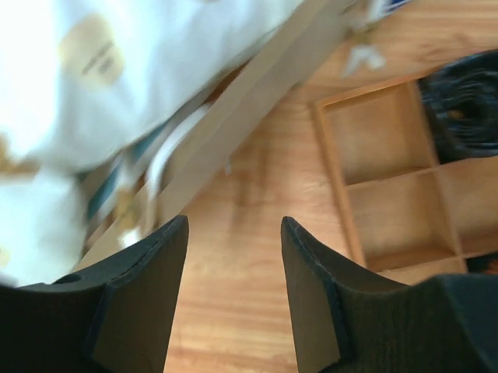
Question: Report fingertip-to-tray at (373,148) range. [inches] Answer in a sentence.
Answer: From the end effector fingertips to the tray at (373,148) it is 9.0 inches.

